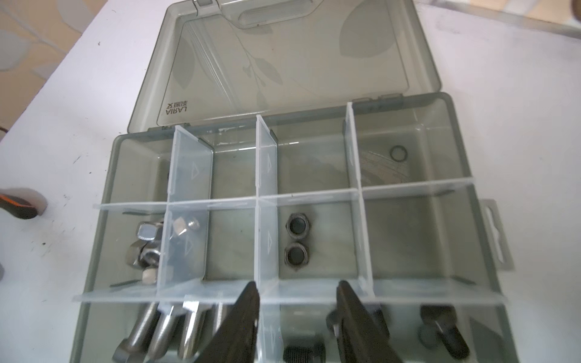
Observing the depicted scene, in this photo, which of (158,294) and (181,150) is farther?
(181,150)

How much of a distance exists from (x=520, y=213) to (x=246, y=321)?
0.738 feet

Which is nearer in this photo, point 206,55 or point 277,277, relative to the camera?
point 277,277

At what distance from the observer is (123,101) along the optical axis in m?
0.269

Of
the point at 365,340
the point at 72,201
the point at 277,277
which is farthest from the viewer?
the point at 72,201

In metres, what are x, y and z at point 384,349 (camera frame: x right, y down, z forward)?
(0.026, 0.048, 0.061)

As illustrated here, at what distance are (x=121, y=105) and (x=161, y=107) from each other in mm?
78

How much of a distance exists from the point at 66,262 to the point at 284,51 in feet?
1.076

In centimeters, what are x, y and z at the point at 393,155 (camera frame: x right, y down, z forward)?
(9.2, -2.0, 19.0)

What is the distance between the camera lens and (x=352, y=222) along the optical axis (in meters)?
0.182

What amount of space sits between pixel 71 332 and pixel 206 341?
14.7 cm

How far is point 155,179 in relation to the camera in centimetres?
22.5

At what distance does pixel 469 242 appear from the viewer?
0.142 metres

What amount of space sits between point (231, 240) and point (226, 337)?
140 millimetres

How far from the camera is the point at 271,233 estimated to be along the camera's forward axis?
0.171 metres

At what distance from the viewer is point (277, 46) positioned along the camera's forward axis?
240 mm

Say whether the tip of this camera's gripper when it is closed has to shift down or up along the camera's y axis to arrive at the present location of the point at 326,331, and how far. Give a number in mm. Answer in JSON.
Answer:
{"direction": "down", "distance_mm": 67}

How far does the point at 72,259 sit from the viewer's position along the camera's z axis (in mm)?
223

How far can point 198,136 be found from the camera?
19.6 centimetres

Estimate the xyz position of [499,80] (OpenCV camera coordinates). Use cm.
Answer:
(19.8, -8.9, 19.7)

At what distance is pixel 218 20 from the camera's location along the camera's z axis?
0.884 ft

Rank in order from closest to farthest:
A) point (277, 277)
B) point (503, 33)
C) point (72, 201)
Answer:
1. point (277, 277)
2. point (503, 33)
3. point (72, 201)

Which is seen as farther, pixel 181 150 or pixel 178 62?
pixel 178 62

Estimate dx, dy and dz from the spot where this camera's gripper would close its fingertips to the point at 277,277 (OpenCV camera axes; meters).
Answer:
(-0.017, 0.030, 0.081)

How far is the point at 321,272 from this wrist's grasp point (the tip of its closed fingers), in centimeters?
8.9

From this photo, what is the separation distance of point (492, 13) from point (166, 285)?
39.6 cm

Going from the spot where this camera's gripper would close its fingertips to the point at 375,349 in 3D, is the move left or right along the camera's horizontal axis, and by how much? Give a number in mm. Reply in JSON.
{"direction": "right", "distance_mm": 23}
